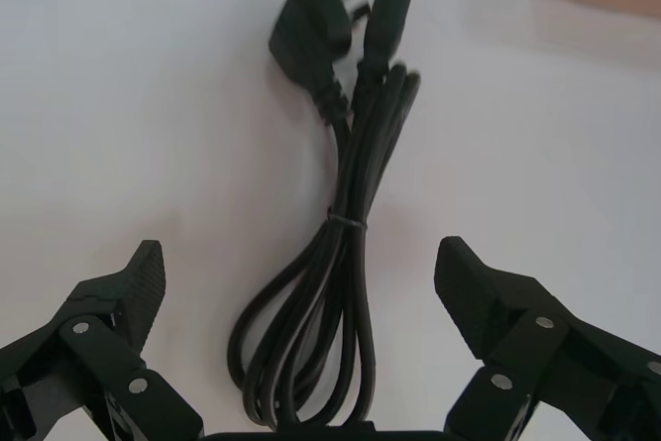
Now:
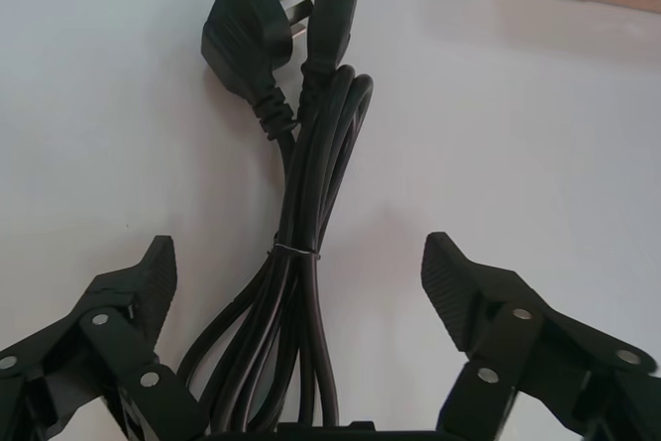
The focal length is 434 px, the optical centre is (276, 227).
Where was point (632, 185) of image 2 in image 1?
[633, 190]
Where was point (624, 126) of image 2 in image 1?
[628, 136]
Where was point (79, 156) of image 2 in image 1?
[148, 140]
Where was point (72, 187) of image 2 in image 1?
[141, 167]
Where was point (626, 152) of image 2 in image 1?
[629, 160]
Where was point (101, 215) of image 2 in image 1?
[164, 193]
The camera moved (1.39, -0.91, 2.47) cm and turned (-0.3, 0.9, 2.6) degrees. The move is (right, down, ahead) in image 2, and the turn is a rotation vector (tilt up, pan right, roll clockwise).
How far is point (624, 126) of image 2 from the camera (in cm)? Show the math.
Same point in image 1: (628, 136)
Lens distortion: small
Without the rotation = (628, 136) rotated by (0.3, -0.9, -2.6) degrees = (613, 119)
Parallax in x = 613 - 624 = -11 px
Pixels from centre = 613 - 276 = 337 px
Depth = (focal length * move right - pixels from centre * move ahead) / parallax = (434 * 1.39 - 337 * 2.47) / (-11) = (603.26 - 832.39) / (-11) = -229.13 / (-11) = 20.8 cm
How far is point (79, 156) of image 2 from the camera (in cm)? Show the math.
Same point in image 1: (148, 140)
Lens distortion: small
Without the rotation = (148, 140) rotated by (0.3, -0.9, -2.6) degrees = (137, 143)
Parallax in x = 137 - 79 = 58 px
Pixels from centre = 137 - 276 = -139 px
Depth = (focal length * move right - pixels from centre * move ahead) / parallax = (434 * 1.39 - (-139) * 2.47) / 58 = (603.26 - (-343.33)) / 58 = 946.59 / 58 = 16.3 cm
